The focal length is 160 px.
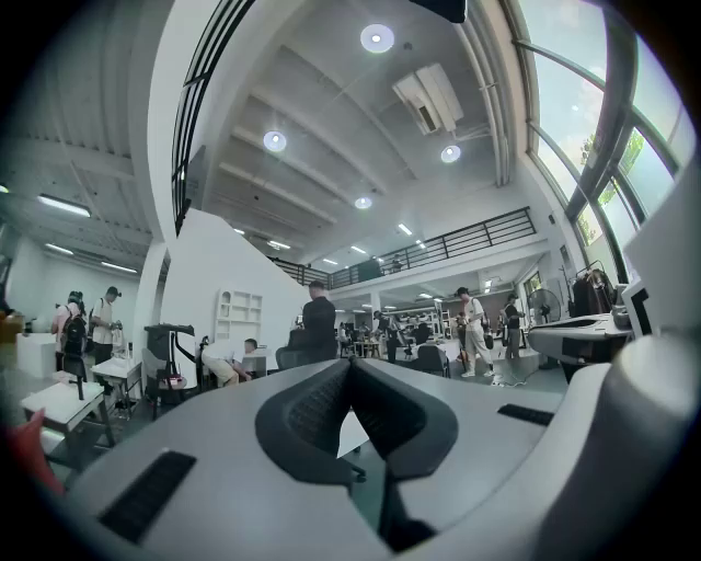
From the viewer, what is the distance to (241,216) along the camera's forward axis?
7.262 meters

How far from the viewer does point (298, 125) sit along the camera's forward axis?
4046 mm

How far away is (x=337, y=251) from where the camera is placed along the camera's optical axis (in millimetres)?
10361

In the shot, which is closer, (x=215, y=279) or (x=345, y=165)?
(x=215, y=279)

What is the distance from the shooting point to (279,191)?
632.6 cm

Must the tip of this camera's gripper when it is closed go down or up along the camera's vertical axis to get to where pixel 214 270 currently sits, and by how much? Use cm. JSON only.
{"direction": "up", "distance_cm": 19.4}

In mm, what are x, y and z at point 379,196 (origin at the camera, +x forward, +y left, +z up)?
(7187, -1449, 3665)

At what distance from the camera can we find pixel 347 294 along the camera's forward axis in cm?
766.7

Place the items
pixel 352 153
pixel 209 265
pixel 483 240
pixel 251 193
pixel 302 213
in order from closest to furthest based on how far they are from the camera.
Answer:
pixel 209 265 < pixel 483 240 < pixel 352 153 < pixel 251 193 < pixel 302 213

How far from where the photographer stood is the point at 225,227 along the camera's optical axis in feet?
12.424

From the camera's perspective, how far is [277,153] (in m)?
4.821

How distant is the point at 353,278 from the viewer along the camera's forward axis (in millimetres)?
7823

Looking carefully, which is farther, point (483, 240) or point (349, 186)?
point (349, 186)

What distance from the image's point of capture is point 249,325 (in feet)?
11.993

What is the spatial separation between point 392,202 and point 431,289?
4.552m

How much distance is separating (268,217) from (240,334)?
20.372 ft

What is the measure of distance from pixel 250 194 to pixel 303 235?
3771mm

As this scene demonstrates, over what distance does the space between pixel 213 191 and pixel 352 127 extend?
242.70 inches

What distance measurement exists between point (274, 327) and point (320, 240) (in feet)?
21.519

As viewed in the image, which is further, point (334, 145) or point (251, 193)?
point (251, 193)

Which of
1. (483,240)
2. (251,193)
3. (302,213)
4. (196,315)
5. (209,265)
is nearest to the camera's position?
(196,315)

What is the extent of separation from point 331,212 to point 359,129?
4.186m

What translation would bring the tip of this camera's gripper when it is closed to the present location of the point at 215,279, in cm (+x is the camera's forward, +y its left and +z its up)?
(326.9, 319.9, -4.5)

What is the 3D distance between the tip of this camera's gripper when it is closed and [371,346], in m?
5.955

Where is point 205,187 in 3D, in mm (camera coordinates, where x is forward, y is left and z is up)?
(4205, 4834, 2988)

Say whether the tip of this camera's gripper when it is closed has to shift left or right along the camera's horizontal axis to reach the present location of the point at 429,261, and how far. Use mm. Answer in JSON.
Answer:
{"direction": "right", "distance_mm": 2964}

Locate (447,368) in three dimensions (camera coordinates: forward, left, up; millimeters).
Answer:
(2463, -1755, -1644)
